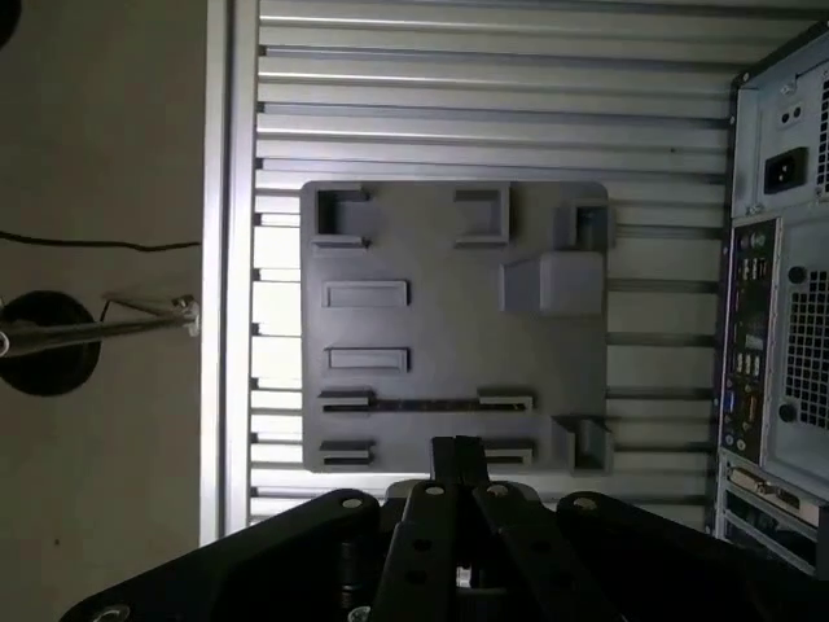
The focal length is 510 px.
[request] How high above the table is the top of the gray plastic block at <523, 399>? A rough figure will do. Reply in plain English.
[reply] Measured up from the table, the highest point of the gray plastic block at <523, 399> is at 19 mm.
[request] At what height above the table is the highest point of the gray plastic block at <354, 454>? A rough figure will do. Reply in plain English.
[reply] Measured up from the table, the highest point of the gray plastic block at <354, 454> is at 23 mm.
